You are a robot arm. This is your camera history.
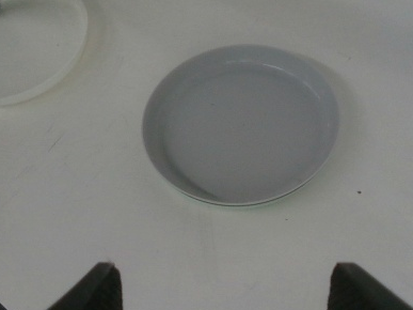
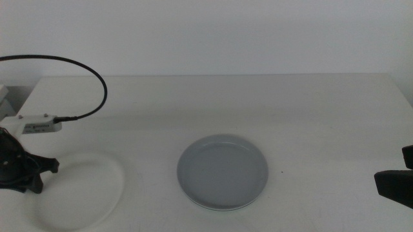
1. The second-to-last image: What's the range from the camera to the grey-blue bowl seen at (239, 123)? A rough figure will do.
0.47 m
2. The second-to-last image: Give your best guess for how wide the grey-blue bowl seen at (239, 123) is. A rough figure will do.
0.18 m
